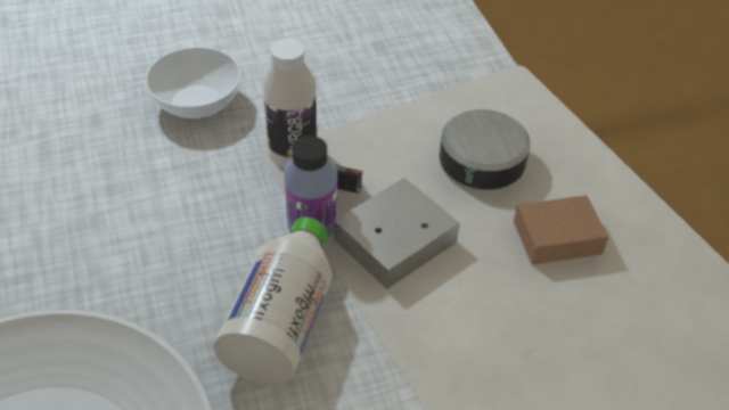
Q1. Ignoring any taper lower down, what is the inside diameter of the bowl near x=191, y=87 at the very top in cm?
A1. 9.2

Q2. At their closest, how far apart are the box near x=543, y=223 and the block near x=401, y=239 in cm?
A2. 5.8

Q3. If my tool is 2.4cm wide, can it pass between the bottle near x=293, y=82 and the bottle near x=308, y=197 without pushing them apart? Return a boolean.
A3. True

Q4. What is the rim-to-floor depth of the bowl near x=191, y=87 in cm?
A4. 3.3

